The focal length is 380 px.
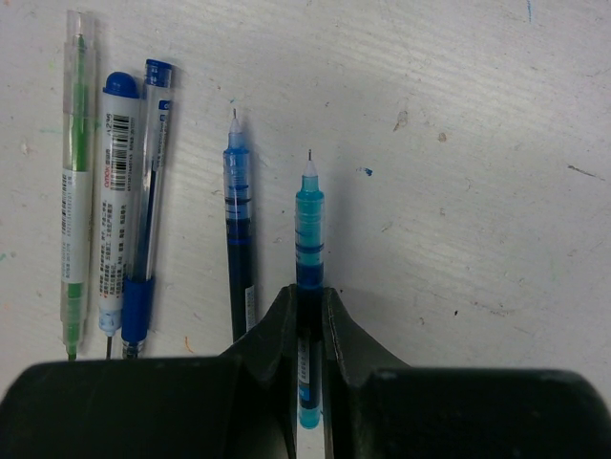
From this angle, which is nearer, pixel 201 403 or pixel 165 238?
pixel 201 403

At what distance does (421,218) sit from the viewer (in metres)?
0.137

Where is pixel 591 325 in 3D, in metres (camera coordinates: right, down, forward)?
(0.107, 0.035, 0.143)

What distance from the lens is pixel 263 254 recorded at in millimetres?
148

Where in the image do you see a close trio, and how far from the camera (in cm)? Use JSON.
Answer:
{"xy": [113, 191], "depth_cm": 13.6}

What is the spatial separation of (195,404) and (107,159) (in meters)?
0.123

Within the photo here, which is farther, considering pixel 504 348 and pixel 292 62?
pixel 504 348

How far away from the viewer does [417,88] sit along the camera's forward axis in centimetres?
12.3

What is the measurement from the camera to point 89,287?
0.161 metres

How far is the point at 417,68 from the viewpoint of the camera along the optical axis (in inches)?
4.76

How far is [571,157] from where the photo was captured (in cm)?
12.4

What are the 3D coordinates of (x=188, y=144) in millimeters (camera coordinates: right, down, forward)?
(-46, -33, 137)

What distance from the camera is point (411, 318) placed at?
150mm

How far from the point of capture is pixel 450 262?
141mm

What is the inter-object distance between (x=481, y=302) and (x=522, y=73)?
8.2 centimetres

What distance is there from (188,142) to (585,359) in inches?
6.90

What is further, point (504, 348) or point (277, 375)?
point (504, 348)

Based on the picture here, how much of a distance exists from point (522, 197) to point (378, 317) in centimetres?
6.9
